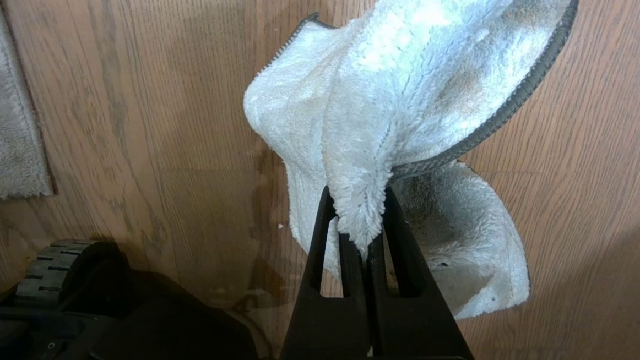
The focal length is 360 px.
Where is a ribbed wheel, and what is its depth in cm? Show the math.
Pixel: (60, 266)
Endpoints: (47, 247), (75, 287)
Size in pixels = sqrt((75 - 47)**2 + (287 - 247)**2) = 49 px
Actual size ~ 6.0 cm
Depth = focal length * actual size / size in pixels = 360 * 6.0 / 49 = 44.1 cm
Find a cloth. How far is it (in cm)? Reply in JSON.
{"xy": [11, 175], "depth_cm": 44.8}
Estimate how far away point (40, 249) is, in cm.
51.4
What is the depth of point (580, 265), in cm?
51.0
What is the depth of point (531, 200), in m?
0.479
